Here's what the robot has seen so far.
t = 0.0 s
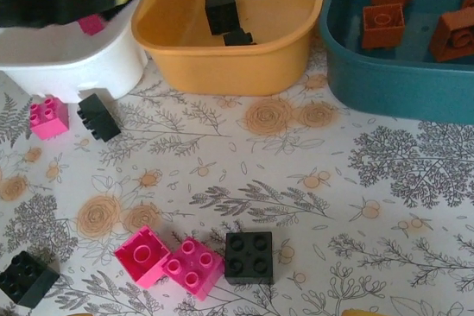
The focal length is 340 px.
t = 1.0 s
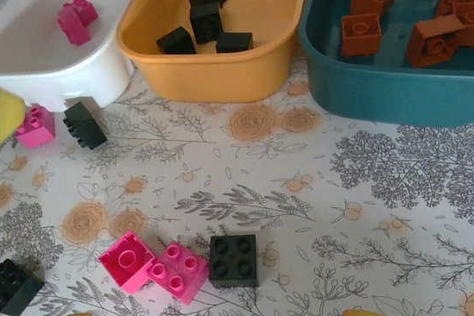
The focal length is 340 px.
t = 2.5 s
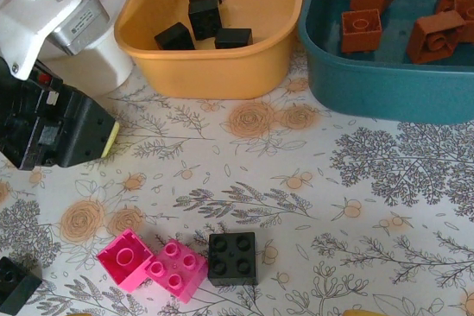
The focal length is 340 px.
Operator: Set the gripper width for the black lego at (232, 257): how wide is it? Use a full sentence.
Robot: A gripper closing on the black lego at (232, 257) needs an opening of about 3.1cm.
